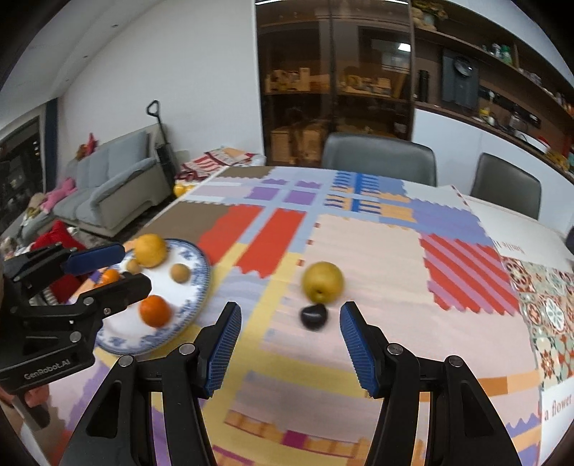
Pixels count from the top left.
Which horizontal direction in the image must a gripper holding the large yellow fruit @ (150, 251) go to deliver it to the dark round fruit @ (314, 316), right or left?
Answer: right
If the dark round fruit @ (314, 316) is to end up where the large yellow fruit @ (150, 251) is now, must it go left or right in the camera view?
Answer: left
